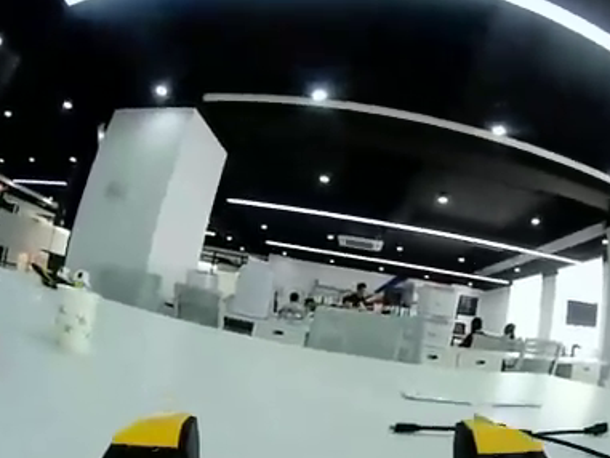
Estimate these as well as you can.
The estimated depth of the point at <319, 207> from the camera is 18.8 ft.
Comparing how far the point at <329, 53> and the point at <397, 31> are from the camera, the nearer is the point at <397, 31>.
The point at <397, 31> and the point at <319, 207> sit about 12.2 ft from each other.
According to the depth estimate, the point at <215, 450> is 0.7 ft from the camera.
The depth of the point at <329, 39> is 8.2 ft.
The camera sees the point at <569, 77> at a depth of 6.4 ft.
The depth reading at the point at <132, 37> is 8.5 ft.
